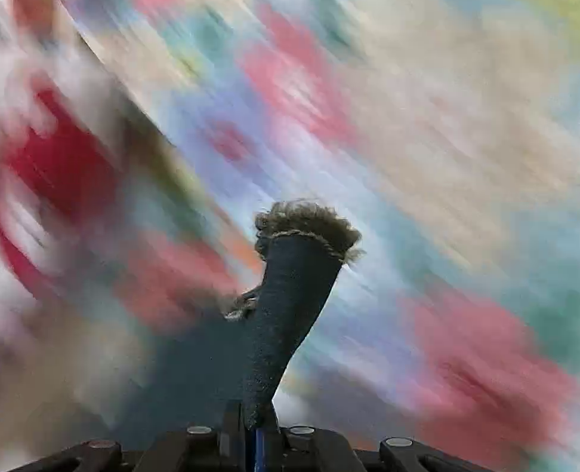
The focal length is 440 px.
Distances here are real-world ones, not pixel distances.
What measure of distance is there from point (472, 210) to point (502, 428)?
15.7 centimetres

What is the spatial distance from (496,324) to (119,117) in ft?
1.540

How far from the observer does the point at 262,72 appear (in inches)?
15.43

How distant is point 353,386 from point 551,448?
0.207m

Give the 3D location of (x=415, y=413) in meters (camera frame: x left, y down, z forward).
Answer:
(-0.109, 0.146, 0.342)

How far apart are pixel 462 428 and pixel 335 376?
0.155 metres

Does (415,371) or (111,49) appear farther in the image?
(111,49)

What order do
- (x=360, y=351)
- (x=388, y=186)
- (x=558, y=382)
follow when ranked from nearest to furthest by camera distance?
(x=558, y=382), (x=388, y=186), (x=360, y=351)

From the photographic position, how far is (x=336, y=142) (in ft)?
1.156

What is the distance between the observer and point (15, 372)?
1.605ft

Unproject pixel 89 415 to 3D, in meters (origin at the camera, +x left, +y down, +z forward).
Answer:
(0.287, 0.252, 0.545)

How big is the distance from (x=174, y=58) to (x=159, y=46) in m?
0.034

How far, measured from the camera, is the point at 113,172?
0.517 metres

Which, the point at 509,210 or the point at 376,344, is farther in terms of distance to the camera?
the point at 376,344

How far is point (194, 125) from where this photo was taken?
490 mm

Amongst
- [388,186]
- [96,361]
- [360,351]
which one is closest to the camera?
[388,186]

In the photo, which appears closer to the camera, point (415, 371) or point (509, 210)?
point (509, 210)

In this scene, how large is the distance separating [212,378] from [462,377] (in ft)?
1.089

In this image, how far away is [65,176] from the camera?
1.569 feet

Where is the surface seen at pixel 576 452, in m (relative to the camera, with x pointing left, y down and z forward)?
(-0.197, 0.132, 0.221)

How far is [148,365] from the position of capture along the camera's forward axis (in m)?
0.578

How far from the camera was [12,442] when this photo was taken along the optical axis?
0.492 m

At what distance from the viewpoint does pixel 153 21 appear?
1.587 ft
